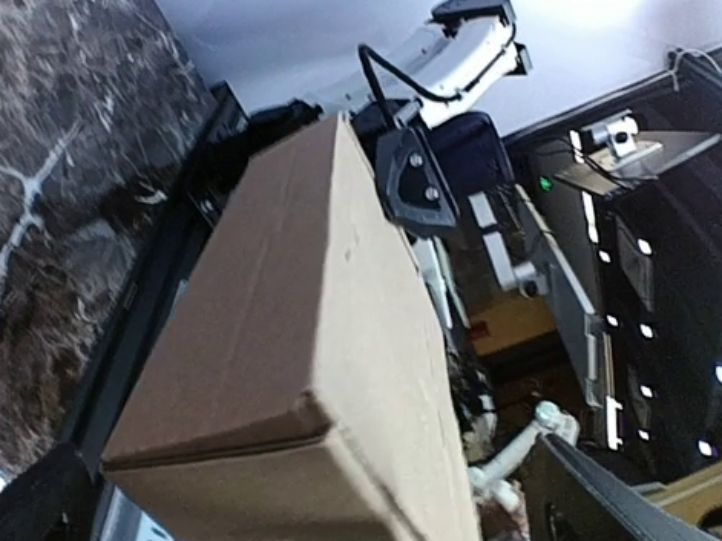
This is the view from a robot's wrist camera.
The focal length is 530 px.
shift to point the gripper at the cardboard @ [285, 432] (centimetres) ... left 0 / up 2
the cardboard @ [285, 432] depth value (centimetres) ... 8
